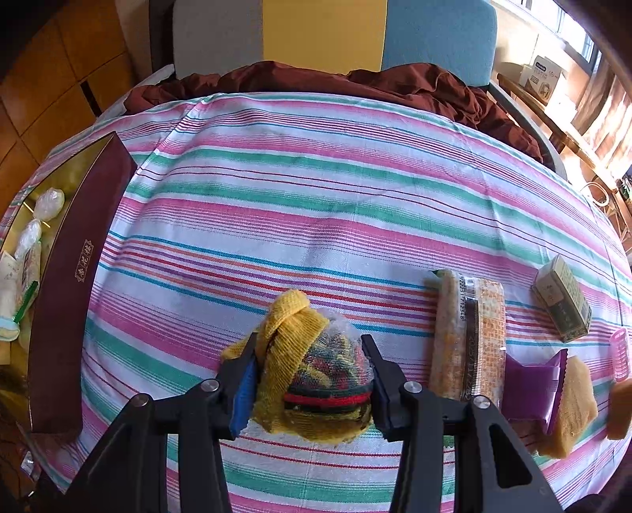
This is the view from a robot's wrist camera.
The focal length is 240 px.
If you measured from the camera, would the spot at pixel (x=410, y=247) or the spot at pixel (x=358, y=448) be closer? spot at pixel (x=358, y=448)
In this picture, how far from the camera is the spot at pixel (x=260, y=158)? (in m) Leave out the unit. 0.190
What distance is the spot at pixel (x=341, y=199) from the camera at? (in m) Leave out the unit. 0.170
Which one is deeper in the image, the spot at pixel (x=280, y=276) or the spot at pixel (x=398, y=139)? spot at pixel (x=398, y=139)
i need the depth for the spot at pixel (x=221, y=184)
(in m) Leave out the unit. 0.175
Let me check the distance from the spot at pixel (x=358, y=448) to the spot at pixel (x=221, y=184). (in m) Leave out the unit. 0.203
